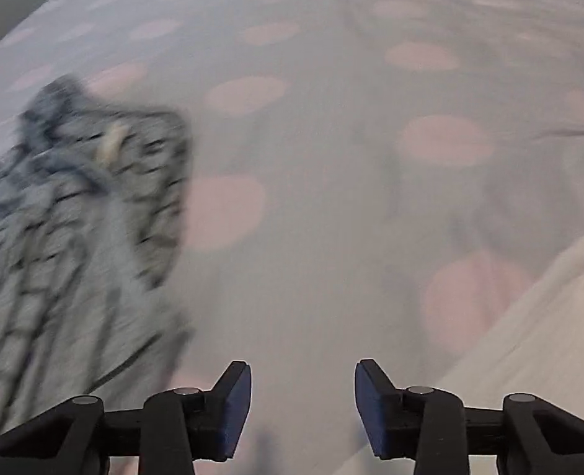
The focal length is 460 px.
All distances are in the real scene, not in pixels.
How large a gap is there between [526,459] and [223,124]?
35.5 cm

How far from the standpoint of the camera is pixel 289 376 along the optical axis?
0.734ft

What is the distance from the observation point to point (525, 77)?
16.00 inches

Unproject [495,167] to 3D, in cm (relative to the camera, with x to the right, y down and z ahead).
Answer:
(14.9, -5.3, 31.6)

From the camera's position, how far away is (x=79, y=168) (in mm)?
289

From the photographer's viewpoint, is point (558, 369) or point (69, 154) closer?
point (558, 369)

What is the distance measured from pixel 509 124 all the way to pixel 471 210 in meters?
0.119

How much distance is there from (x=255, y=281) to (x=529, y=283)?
16.1 cm

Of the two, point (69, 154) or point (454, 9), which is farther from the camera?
point (454, 9)

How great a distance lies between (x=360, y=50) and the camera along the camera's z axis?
17.97 inches

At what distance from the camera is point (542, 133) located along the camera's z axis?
0.342 meters

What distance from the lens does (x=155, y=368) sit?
21.7 centimetres

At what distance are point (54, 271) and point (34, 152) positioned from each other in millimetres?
127

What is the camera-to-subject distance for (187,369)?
0.231 metres

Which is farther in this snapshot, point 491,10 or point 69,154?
point 491,10

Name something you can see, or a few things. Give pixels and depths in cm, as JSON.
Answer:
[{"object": "grey bedspread", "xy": [334, 51], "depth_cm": 45.9}]

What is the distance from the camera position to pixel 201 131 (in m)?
0.376

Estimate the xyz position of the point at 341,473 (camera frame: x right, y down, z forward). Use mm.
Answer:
(22, 105, 188)
